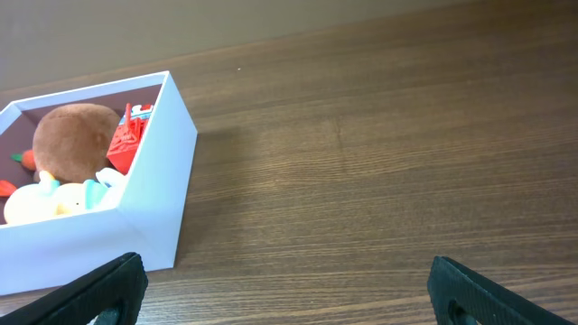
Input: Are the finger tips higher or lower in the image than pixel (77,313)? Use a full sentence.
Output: In the image, the finger tips appear higher than pixel (77,313).
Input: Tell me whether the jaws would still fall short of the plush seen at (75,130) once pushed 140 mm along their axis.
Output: Yes.
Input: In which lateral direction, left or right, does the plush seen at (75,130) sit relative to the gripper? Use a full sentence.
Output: To grasp the plush seen at (75,130), the jaws have to slide left.
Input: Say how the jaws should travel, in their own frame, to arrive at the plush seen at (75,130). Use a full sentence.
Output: The gripper should go 212 mm to the left, 21 mm down and 203 mm forward.
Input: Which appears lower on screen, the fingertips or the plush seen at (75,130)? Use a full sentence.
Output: In the picture, the fingertips appear lower than the plush seen at (75,130).
